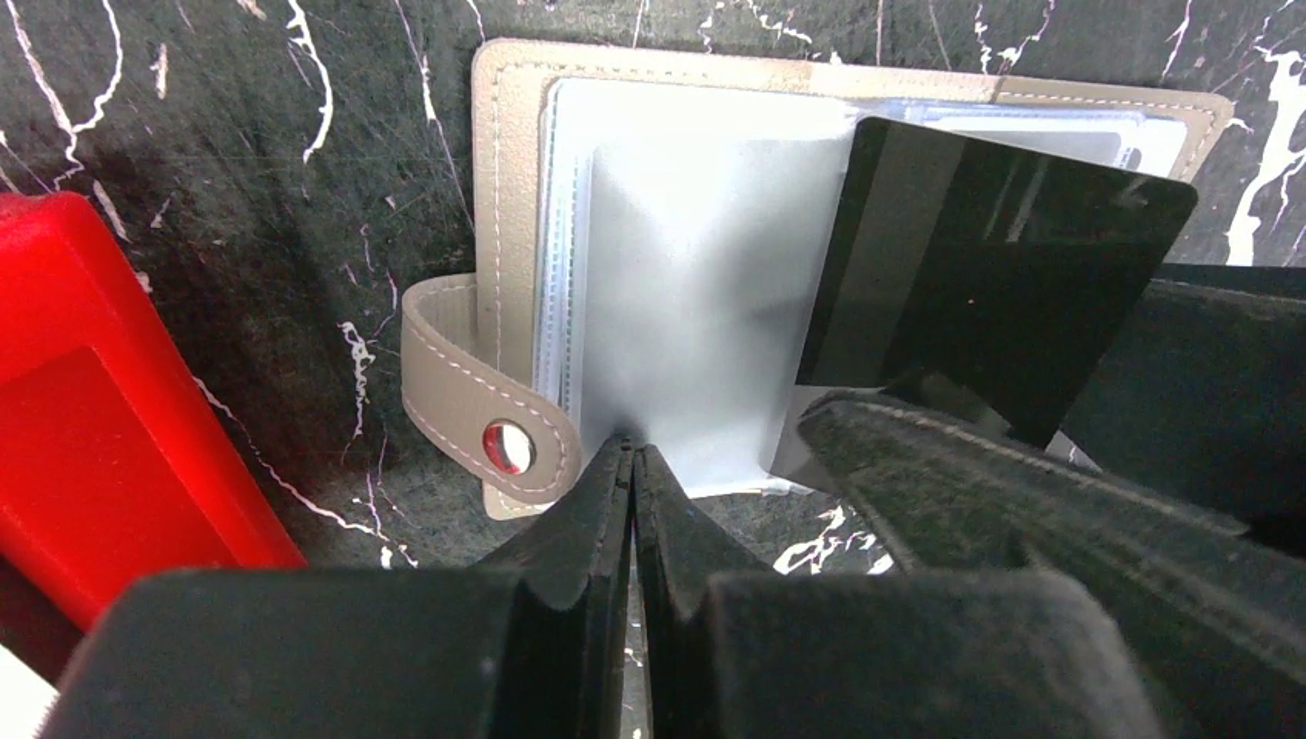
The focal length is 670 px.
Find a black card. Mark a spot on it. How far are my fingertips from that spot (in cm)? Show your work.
Where the fingertips would meet: at (630, 455), depth ≈ 14.9 cm
Black card: at (1000, 242), depth ≈ 12.3 cm
Ahead = object depth - fingertip depth = 12.3 - 14.9 = -2.6 cm
Right of the fingertips ≈ 6.9 cm
Down from the fingertips ≈ -4.3 cm
Total distance = √(ahead² + right² + down²) = √((-2.6)² + 6.9² + (-4.3)²) = 8.5 cm
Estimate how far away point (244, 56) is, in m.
0.097
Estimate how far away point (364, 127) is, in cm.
10.7
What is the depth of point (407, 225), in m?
0.117
